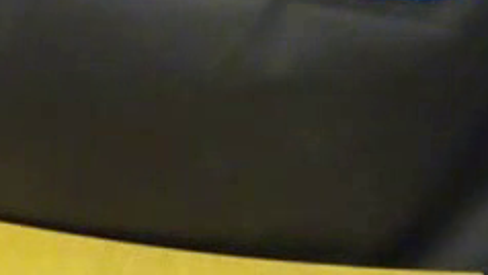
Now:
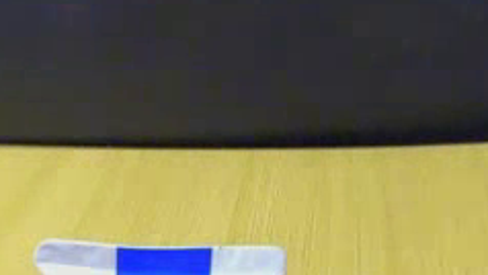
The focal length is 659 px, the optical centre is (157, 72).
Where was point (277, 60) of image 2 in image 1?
[143, 167]
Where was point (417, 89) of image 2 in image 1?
[256, 209]
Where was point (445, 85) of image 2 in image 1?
[281, 209]
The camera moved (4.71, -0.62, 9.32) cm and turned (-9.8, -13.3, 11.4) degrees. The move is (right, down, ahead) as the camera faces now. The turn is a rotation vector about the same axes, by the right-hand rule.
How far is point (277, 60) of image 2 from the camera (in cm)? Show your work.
Match in image 1: (143, 167)
Lens distortion: too large to triangulate
Depth by eye ≈ 59.1 cm
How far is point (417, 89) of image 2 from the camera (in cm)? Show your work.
Match in image 1: (256, 209)
Lens distortion: too large to triangulate
Depth by eye ≈ 57.6 cm
